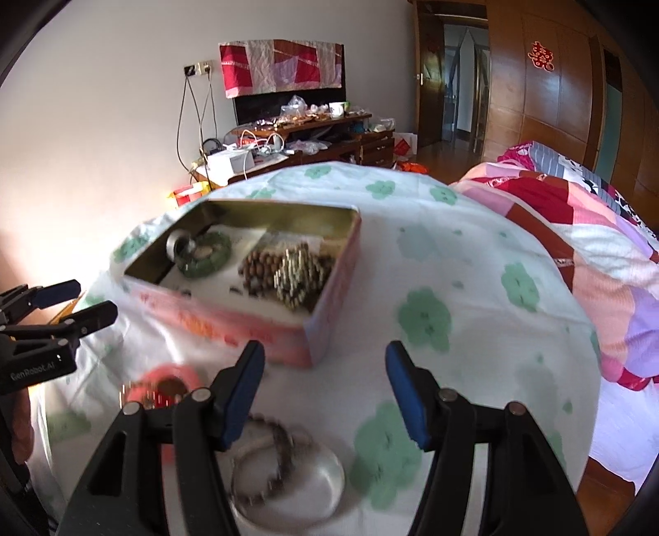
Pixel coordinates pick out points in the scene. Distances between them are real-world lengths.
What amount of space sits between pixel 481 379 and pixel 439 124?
3930 millimetres

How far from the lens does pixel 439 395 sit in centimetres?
7.3

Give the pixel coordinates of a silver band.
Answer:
[174,244]

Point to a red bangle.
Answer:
(165, 382)

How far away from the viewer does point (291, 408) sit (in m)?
0.145

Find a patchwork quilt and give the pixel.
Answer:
(577, 214)

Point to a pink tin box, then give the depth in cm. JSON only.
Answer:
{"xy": [247, 326], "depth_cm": 14.8}

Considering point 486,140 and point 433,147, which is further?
point 433,147

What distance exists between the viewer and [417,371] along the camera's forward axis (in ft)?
0.288

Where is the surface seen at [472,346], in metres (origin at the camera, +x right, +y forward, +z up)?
(0.112, 0.160, -0.049)

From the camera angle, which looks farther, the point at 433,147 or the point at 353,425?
the point at 433,147

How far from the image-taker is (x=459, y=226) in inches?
10.65

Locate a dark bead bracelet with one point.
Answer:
(264, 458)

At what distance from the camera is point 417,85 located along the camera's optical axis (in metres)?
2.095

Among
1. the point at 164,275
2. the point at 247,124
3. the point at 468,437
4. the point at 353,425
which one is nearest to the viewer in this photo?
the point at 468,437

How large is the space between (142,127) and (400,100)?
96.00 inches

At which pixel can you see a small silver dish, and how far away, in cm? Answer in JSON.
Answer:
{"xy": [305, 483], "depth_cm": 10.8}

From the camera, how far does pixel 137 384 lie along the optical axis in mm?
140

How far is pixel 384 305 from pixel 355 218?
7.8 cm

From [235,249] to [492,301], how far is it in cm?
26.7

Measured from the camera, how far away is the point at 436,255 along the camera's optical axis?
239 mm

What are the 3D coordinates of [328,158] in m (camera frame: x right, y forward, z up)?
(0.037, 1.393, 0.737)

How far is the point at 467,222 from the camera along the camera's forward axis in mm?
274
